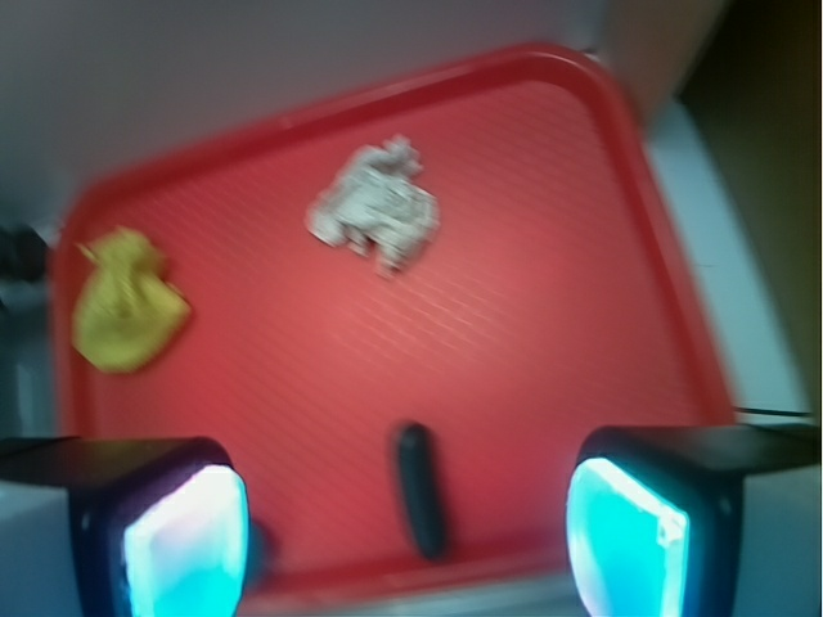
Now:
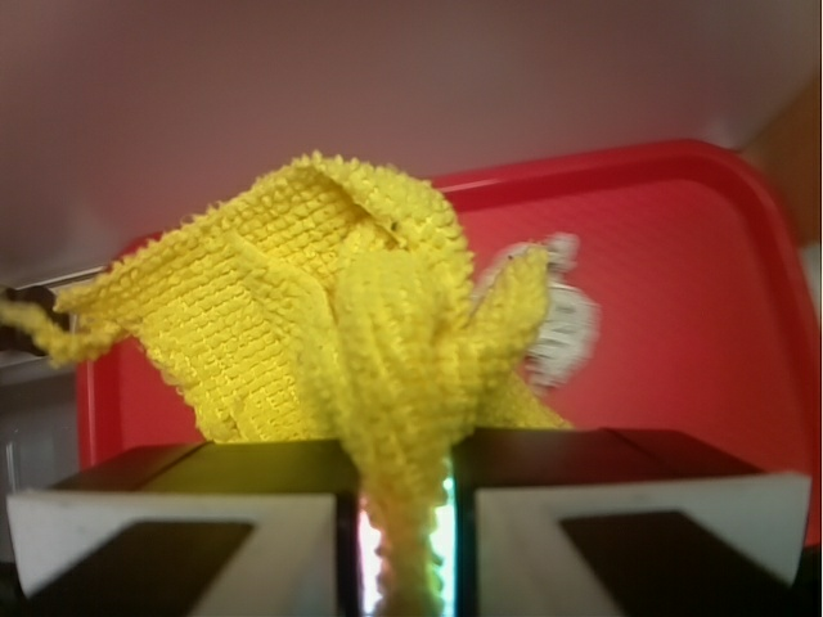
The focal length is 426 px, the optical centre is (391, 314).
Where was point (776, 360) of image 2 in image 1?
[615, 240]
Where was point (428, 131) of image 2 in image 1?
[286, 60]
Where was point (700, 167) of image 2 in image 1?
[547, 69]
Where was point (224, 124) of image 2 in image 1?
[125, 71]
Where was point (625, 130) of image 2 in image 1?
[466, 41]
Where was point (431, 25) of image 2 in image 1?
out of view
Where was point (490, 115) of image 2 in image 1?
[332, 39]
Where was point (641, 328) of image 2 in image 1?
[478, 215]
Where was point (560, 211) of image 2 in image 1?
[415, 120]
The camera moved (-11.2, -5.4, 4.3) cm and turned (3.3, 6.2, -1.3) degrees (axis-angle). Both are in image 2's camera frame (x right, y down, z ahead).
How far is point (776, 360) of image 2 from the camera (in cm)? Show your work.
Match in image 1: (615, 240)
Lens distortion: too large to triangulate
Depth ~ 22.4 cm
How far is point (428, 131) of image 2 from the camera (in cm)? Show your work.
Match in image 1: (286, 60)
Lens distortion: too large to triangulate
Depth ~ 22.2 cm
